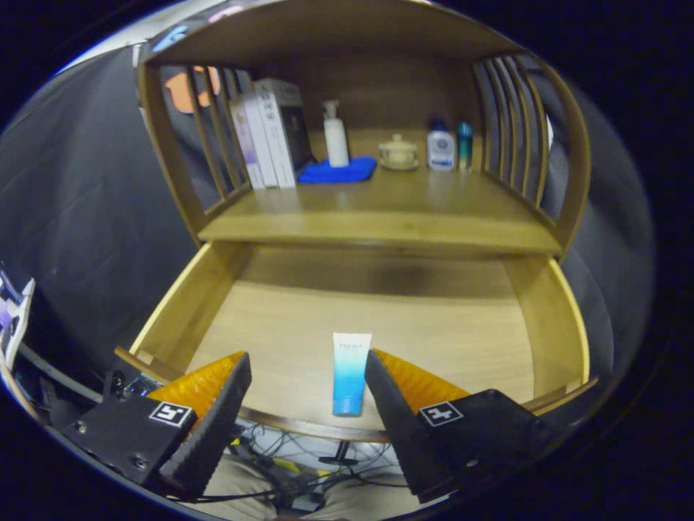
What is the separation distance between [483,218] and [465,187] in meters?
0.139

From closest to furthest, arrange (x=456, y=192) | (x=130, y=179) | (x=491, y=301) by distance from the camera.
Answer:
(x=491, y=301) → (x=456, y=192) → (x=130, y=179)

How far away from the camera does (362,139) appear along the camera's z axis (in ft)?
1.541

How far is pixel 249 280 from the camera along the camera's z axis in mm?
377

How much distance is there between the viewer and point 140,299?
801mm

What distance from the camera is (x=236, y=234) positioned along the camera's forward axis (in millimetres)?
285

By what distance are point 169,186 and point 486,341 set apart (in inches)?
19.28

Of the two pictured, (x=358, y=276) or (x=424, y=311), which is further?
(x=358, y=276)

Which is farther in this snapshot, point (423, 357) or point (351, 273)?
point (351, 273)

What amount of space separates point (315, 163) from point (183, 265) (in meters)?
1.003

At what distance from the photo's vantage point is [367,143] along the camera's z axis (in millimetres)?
477

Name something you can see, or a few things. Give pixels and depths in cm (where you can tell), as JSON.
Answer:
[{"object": "pulled-out drawer", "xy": [190, 304], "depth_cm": 26.1}, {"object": "small lidded jar", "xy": [398, 153], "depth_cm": 41.6}, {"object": "white pump bottle", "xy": [337, 136], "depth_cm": 43.7}, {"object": "folded blue cloth", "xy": [339, 173], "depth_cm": 41.1}, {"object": "white-and-blue tube", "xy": [349, 373]}, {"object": "slim teal bottle", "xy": [465, 145], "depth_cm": 41.3}]

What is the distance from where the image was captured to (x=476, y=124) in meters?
0.377

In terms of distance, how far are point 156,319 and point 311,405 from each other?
21.6 cm

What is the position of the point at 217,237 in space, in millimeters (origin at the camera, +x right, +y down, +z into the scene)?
(-182, -38, 292)

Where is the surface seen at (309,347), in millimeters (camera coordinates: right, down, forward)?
(-44, 126, 273)

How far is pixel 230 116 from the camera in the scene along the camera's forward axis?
0.313m

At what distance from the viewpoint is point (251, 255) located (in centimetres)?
41.7
